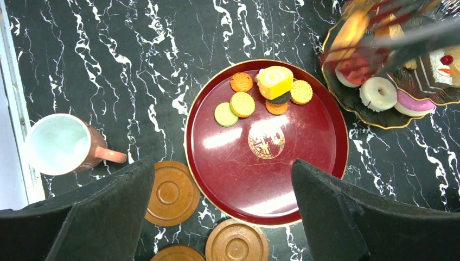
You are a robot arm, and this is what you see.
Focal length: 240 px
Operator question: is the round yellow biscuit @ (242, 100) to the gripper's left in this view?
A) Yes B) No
B
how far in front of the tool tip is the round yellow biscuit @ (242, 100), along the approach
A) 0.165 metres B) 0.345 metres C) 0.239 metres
C
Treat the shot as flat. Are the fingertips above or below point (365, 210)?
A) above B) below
A
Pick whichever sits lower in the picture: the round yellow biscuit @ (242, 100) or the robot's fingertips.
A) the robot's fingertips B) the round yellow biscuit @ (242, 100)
A
